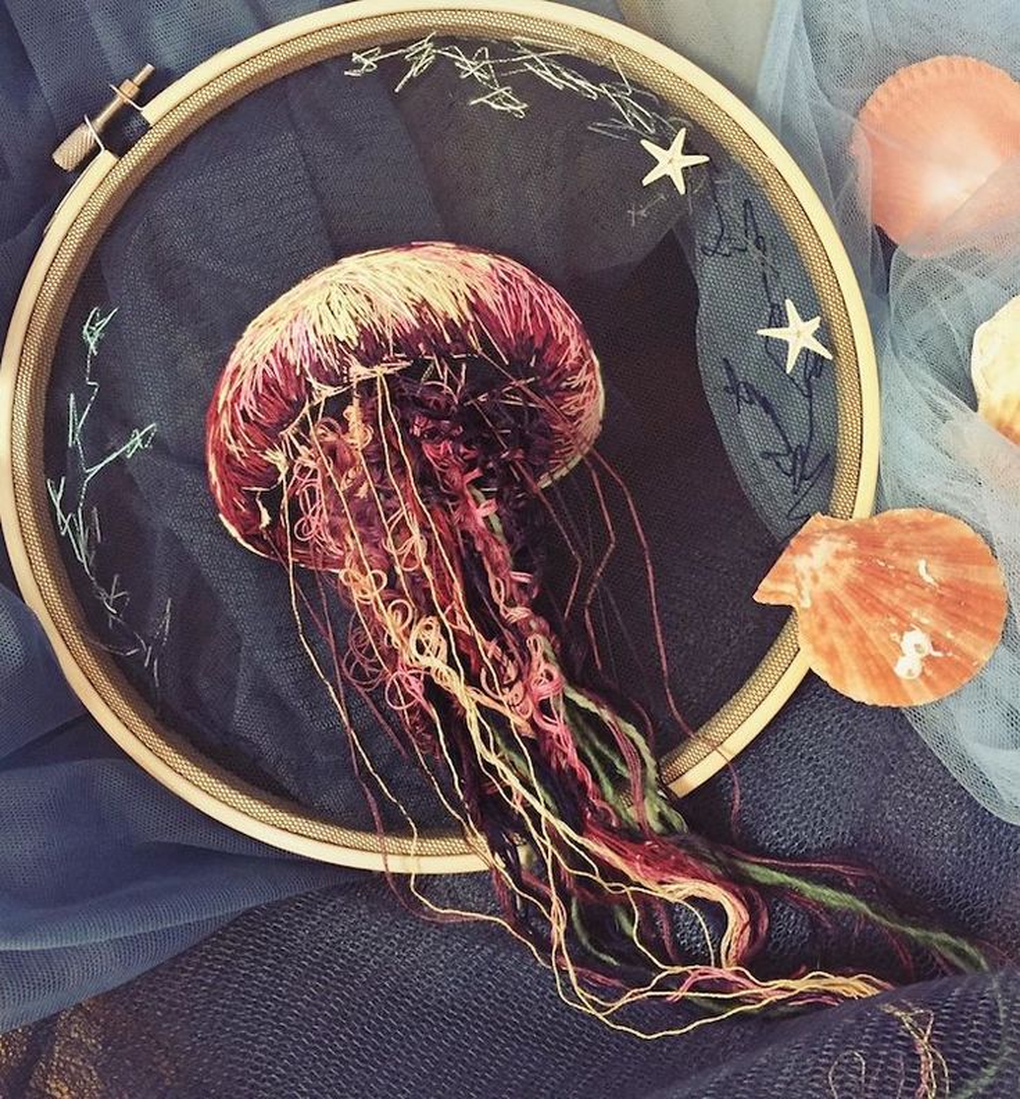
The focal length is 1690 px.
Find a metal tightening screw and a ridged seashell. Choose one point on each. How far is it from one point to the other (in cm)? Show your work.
Metal tightening screw: at (99, 122), depth ≈ 38.2 cm
Ridged seashell: at (891, 602), depth ≈ 37.6 cm
Difference in the image plane ≈ 20.8 cm
Depth difference = 38.2 - 37.6 = 0.6 cm
Distance = √(difference in the image plane² + depth difference²) = √(20.8² + 0.6²) = 20.8 cm
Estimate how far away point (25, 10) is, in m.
0.384
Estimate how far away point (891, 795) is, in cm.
38.8
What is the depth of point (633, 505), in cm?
38.7
